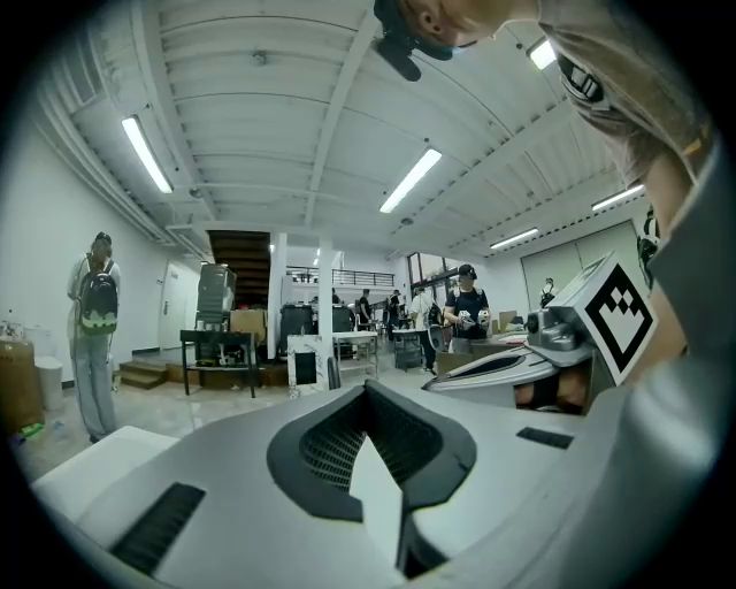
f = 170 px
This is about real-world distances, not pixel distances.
d(point 355,203, point 235,380):
11.1 feet.
range to point 487,185:
7.3 feet.
point 235,380 distance to camera:
7.1 feet.
distance between point 521,219 and point 327,293:
14.7 feet.
point 521,219 range from camera:
9.7 feet.
